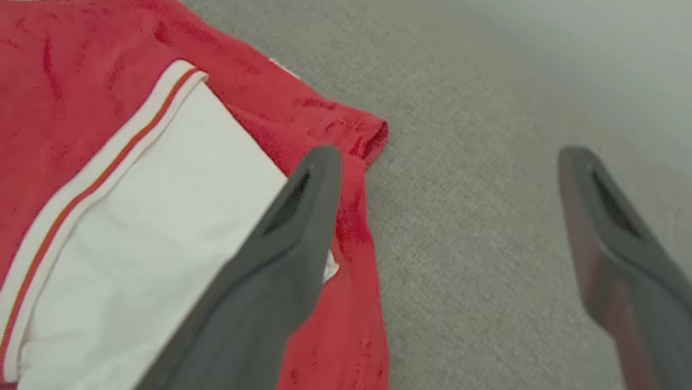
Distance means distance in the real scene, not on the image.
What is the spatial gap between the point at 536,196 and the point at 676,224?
108 mm

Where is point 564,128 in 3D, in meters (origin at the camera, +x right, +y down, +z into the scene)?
(0.154, -0.046, 0.367)

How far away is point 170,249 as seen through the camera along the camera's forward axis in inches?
10.06

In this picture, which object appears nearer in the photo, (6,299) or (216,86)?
(6,299)

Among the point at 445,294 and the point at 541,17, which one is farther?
the point at 541,17

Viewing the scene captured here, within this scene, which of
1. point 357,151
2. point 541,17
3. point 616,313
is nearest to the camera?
point 616,313

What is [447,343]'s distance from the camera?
0.918ft

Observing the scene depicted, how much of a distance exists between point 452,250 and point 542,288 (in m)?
0.06

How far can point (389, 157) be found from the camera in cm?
32.5

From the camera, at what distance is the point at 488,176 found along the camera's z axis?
332 millimetres

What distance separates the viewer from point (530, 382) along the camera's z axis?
277mm

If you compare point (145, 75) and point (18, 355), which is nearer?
point (18, 355)

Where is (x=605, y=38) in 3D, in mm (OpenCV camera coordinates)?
(246, -148, 480)

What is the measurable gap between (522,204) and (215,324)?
0.912ft

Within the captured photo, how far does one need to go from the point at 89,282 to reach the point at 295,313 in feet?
0.59

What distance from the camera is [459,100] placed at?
358mm

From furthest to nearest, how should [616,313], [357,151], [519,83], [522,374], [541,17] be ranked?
[541,17] → [519,83] → [357,151] → [522,374] → [616,313]

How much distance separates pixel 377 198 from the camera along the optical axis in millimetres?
310

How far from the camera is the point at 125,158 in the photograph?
0.899ft

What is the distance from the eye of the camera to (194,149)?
277 millimetres

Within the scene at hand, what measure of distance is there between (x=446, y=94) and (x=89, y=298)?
0.23 m

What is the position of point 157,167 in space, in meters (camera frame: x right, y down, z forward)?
(-0.087, -0.014, 0.275)

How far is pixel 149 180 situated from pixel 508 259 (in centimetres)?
19.0
